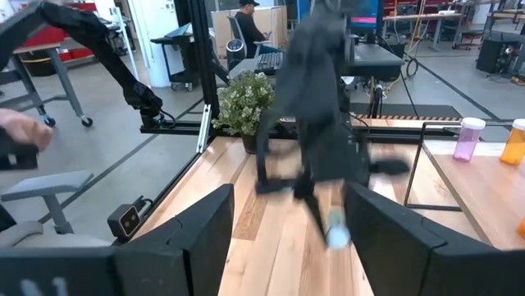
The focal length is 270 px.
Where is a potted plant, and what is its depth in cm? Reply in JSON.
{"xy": [247, 98], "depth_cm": 63.8}
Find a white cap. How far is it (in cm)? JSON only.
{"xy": [474, 123], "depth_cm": 37.0}
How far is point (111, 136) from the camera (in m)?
3.090
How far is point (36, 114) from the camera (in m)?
3.679
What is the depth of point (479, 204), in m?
0.315
